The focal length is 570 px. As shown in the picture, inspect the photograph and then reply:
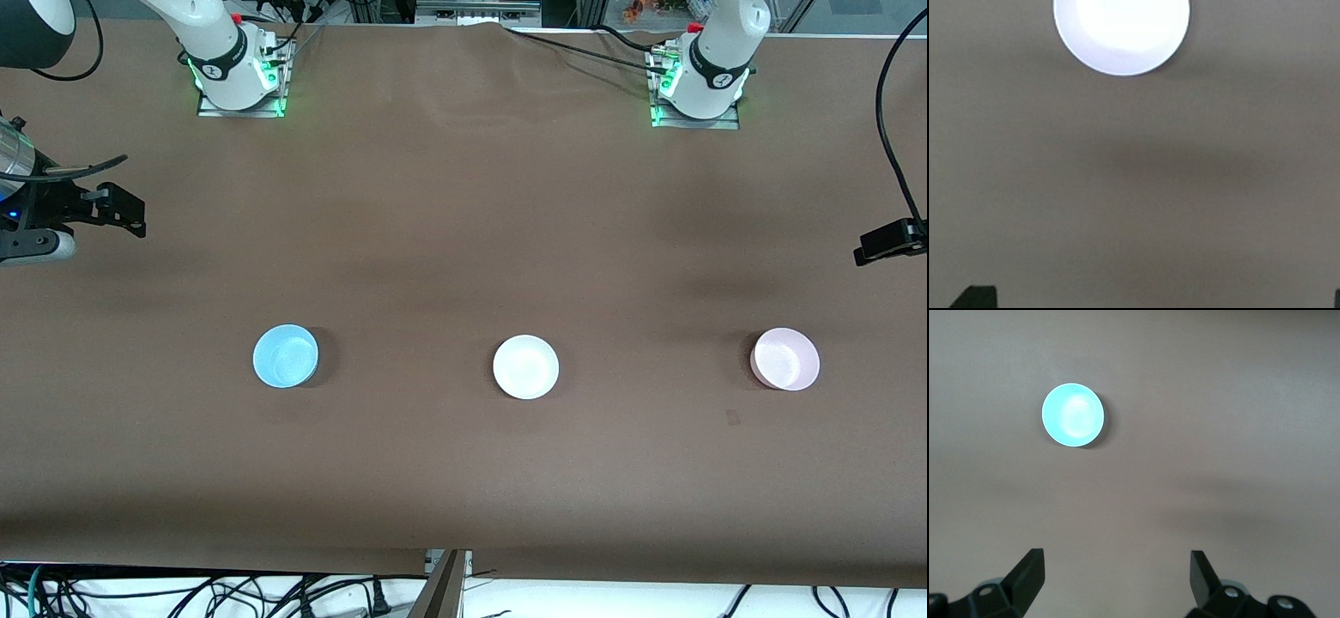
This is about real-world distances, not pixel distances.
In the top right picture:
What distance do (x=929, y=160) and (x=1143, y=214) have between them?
22.4 centimetres

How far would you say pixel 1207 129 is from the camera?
1.864ft

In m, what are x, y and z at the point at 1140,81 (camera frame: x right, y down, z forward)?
(0.006, -0.071, 0.561)

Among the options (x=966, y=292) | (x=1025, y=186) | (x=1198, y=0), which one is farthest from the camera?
(x=1025, y=186)

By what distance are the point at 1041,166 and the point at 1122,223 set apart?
102 mm

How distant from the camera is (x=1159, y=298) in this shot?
25.12 inches

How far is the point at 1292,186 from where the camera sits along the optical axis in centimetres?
57.7

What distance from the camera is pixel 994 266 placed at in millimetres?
648

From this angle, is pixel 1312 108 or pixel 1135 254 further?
pixel 1135 254

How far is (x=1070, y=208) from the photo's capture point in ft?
2.017

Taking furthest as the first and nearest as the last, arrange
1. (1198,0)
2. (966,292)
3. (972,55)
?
(972,55), (1198,0), (966,292)

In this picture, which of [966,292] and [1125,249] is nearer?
[966,292]

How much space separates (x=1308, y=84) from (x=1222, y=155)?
11.1cm

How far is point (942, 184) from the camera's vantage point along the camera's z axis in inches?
24.46

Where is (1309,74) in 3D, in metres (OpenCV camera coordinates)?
(0.171, -0.077, 0.537)

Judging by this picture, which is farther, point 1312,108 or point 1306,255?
point 1306,255

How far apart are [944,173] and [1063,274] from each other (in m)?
0.164

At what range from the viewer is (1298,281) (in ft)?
2.008

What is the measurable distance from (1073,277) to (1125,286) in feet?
0.183

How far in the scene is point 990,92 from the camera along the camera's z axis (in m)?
0.581

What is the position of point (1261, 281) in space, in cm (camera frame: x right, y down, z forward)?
(13.6, 13.6, 61.7)

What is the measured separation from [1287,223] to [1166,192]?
0.129 metres

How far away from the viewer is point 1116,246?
0.623m
